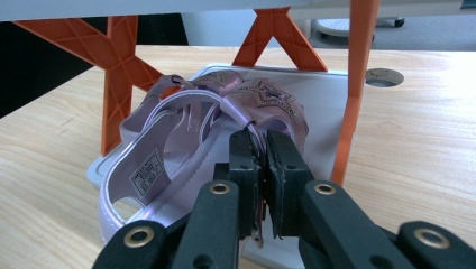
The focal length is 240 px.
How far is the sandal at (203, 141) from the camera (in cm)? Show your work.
True size ≈ 12.3 cm
Edges: (99, 199), (289, 94)
Apparent size = √((289 - 99)² + (199 - 94)²) = 217 px
Distance = focal length × true size / apparent size = 240 × 12.3 / 217 = 13.6 cm
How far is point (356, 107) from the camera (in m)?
0.147
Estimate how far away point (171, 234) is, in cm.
6.1
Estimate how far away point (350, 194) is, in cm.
19.4
